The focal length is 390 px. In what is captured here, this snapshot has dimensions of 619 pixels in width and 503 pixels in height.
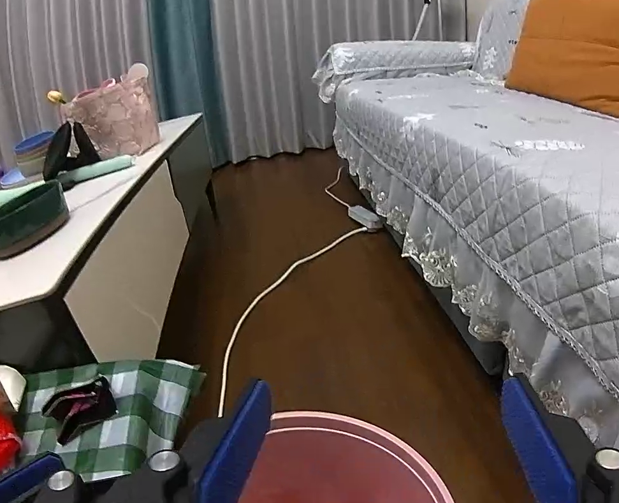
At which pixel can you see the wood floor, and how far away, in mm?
[386,326], 839 mm

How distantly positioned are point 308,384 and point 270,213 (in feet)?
2.930

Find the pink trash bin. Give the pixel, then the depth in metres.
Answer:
(437, 479), 0.249 metres

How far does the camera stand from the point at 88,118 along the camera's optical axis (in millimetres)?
775

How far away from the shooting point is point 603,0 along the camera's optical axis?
69.8 cm

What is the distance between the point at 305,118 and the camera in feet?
7.059

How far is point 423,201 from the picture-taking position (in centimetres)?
72.5

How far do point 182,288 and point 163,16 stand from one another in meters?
1.529

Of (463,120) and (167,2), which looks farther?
(167,2)

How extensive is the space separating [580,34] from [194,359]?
4.386 ft

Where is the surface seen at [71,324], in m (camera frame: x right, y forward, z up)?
(-0.265, 0.368, -0.071)

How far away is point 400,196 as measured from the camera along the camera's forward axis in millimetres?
876

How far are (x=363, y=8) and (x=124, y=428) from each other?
7.280 ft

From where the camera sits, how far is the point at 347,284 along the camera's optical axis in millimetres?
1004

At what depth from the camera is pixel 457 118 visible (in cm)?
69.5

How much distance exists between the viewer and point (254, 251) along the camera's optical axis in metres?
1.246

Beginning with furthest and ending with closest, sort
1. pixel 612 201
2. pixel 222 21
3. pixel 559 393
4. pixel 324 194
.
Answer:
1. pixel 222 21
2. pixel 324 194
3. pixel 559 393
4. pixel 612 201

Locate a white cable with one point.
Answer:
(310, 258)

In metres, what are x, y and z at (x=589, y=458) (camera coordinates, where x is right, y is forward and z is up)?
(0.062, 0.063, -0.047)

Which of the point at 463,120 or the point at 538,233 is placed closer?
the point at 538,233

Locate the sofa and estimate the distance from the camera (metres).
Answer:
(609, 224), 0.287 metres
